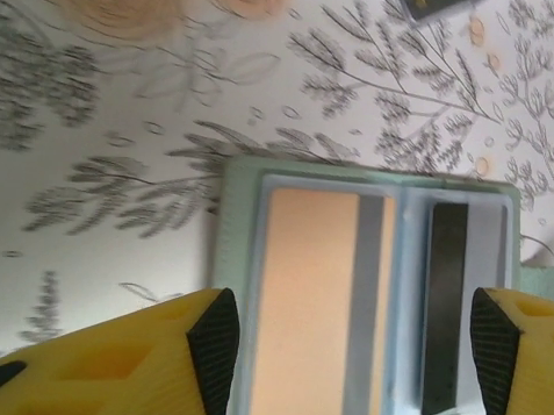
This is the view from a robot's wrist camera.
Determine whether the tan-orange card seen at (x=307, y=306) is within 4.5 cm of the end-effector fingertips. No
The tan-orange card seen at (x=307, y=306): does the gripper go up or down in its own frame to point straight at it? Move down.
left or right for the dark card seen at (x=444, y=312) I'd say right.
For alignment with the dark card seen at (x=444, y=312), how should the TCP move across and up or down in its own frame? It's 3.9 cm right and 7.3 cm down in the gripper's frame.
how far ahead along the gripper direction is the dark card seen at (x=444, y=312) 6.9 cm more.
